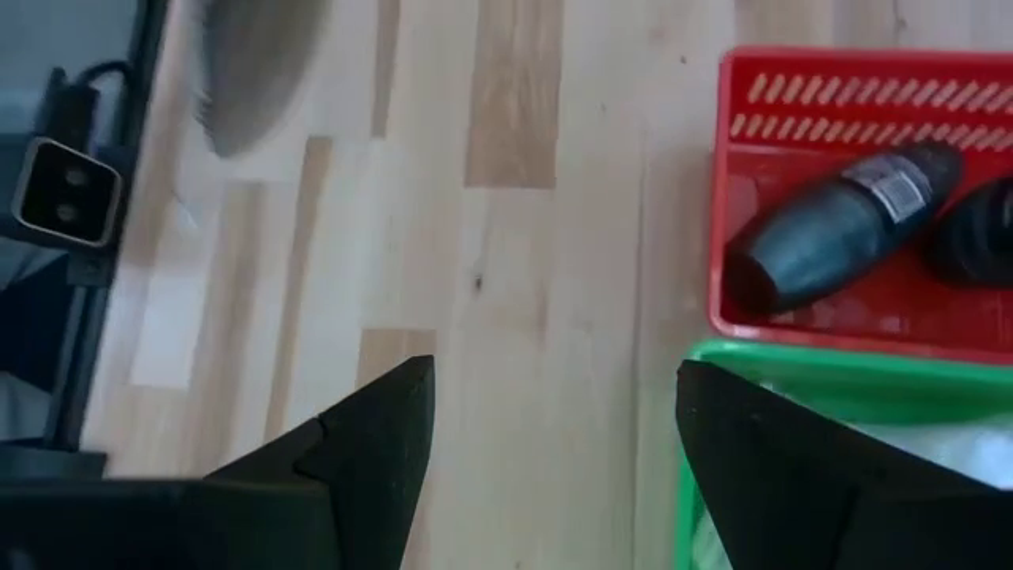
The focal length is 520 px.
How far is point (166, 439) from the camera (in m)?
0.254
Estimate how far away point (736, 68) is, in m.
0.201
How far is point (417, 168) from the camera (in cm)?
26.5
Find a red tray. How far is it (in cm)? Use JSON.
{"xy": [820, 105], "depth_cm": 21.5}
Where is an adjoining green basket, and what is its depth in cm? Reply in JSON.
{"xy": [863, 388], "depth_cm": 19.2}
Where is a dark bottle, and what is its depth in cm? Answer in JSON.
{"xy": [811, 247], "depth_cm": 19.5}
